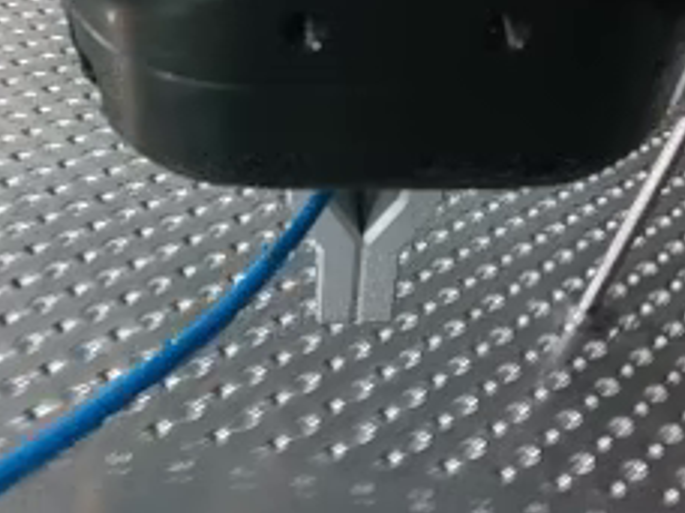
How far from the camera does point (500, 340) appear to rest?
1.240 feet

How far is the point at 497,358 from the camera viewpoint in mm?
363

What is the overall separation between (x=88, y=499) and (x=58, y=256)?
113mm

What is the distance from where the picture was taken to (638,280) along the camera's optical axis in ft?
1.399

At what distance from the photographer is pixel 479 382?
1.151 feet

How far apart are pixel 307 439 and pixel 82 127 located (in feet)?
0.655

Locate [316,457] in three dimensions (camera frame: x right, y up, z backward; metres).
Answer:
(-0.009, -0.067, -0.306)

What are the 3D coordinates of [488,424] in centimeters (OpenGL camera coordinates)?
(5.3, -6.1, -33.6)

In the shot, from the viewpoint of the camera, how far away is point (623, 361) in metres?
0.379

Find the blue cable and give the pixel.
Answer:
(94, 412)

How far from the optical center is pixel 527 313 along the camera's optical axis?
1.273 ft

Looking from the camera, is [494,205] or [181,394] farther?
[494,205]

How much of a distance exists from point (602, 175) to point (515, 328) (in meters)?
0.148

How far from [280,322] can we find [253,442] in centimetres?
6.4

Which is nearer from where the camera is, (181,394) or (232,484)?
(232,484)

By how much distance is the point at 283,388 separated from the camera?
326mm

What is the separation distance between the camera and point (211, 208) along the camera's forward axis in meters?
0.397
